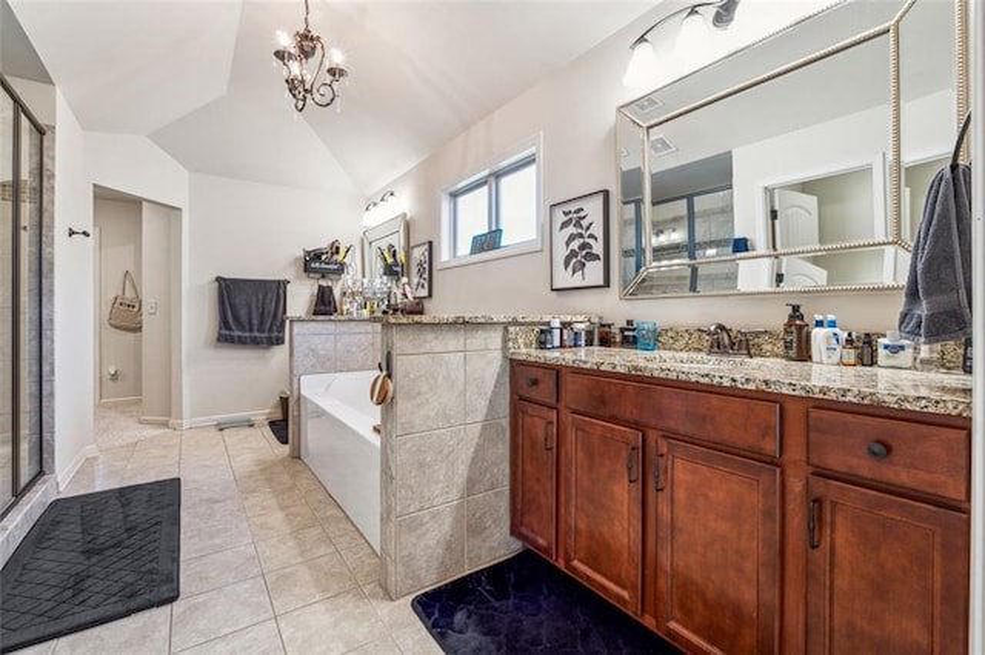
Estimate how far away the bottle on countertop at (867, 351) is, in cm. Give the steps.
Endpoints: (868, 332), (867, 366)
Actual span ≈ 10.8 cm
Apparent span = √((868 - 867)² + (366 - 332)²) = 34 px
Focal length ≈ 430 px
Depth = focal length · actual span / apparent span = 430 · 10.8 / 34 = 136.6 cm
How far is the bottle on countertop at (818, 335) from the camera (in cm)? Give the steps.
Endpoints: (817, 314), (817, 363)
Actual span ≈ 16.3 cm
Apparent span = 363 - 314 = 49 px
Depth = focal length · actual span / apparent span = 430 · 16.3 / 49 = 143.0 cm
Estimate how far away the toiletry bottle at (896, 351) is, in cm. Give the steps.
Endpoints: (896, 330), (896, 367)
Actual span ≈ 11.4 cm
Apparent span = 367 - 330 = 37 px
Depth = focal length · actual span / apparent span = 430 · 11.4 / 37 = 132.5 cm
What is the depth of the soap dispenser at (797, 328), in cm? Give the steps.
Endpoints: (796, 303), (796, 361)
Actual span ≈ 19.6 cm
Apparent span = 361 - 303 = 58 px
Depth = focal length · actual span / apparent span = 430 · 19.6 / 58 = 145.3 cm
